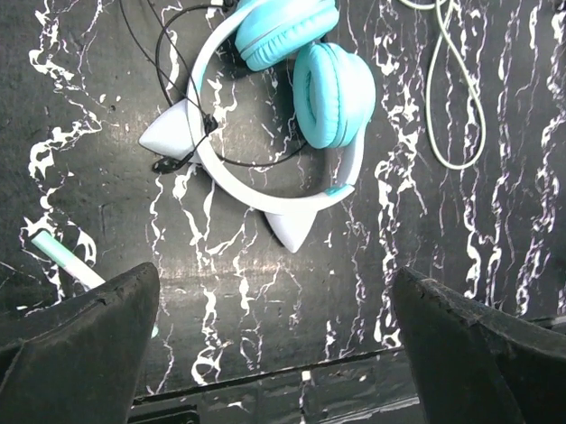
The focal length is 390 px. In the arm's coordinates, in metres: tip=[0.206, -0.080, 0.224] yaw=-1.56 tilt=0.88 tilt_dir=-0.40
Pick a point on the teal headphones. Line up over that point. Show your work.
Teal headphones: pixel (281, 29)
Spot straight below the gripper: (172, 220)
Gap right in the image ~ 0.069 m
Gap up in the image ~ 0.146 m
Image right, in the arm's axes = (cos(yaw), sin(yaw)) = (cos(-1.56), sin(-1.56)) = (0.011, -1.000)
Image up, in the arm's axes = (-sin(yaw), cos(yaw)) = (1.000, 0.011)
Move = gap right * image right + gap up * image up = 0.069 * (0.011, -1.000) + 0.146 * (1.000, 0.011) = (0.147, -0.067) m
Target = tip + move = (0.206, -0.080) + (0.147, -0.067) = (0.353, -0.147) m
Length of the move = sqrt(0.147**2 + (-0.067)**2) = 0.162 m
Lined up before the move (within 0.02 m)? 0.162 >= 0.02, so no
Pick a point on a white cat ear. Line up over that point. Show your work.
White cat ear: pixel (292, 225)
Spot straight below the gripper: (172, 220)
Gap right in the image ~ 0.101 m
Gap up in the image ~ -0.007 m
Image right, in the arm's axes = (cos(yaw), sin(yaw)) = (cos(-1.56), sin(-1.56)) = (0.011, -1.000)
Image up, in the arm's axes = (-sin(yaw), cos(yaw)) = (1.000, 0.011)
Move = gap right * image right + gap up * image up = 0.101 * (0.011, -1.000) + (-0.007) * (1.000, 0.011) = (-0.006, -0.101) m
Target = tip + move = (0.206, -0.080) + (-0.006, -0.101) = (0.200, -0.181) m
Length of the move = sqrt((-0.006)**2 + (-0.101)**2) = 0.101 m
Lined up before the move (within 0.02 m)? 0.101 >= 0.02, so no
